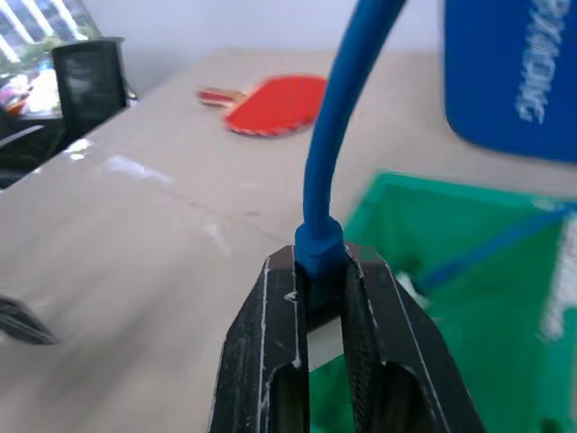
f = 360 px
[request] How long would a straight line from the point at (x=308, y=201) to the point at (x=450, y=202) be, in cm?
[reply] ~16.0 centimetres
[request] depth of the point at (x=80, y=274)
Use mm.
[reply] About 372 millimetres from the camera.
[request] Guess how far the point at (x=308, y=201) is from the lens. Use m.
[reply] 0.075 metres or so.
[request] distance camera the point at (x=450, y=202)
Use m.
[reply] 0.206 metres or so.
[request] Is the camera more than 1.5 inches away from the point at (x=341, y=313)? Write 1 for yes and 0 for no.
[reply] 1
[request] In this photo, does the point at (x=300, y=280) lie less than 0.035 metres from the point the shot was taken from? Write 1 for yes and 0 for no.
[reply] 0
